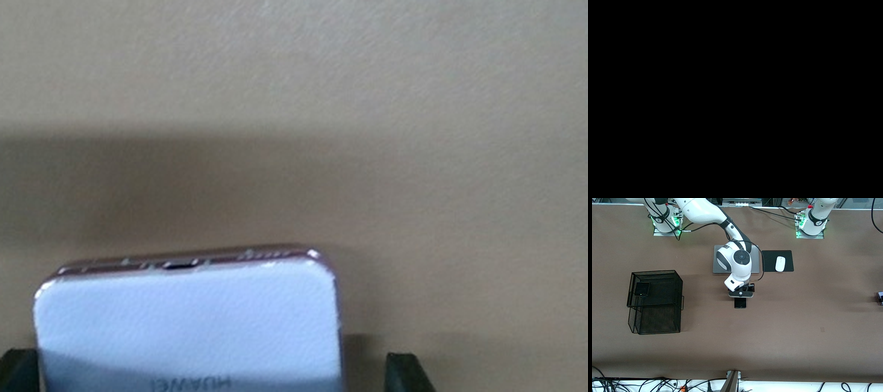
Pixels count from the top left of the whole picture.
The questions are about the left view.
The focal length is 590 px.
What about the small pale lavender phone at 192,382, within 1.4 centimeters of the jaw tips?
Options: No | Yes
No
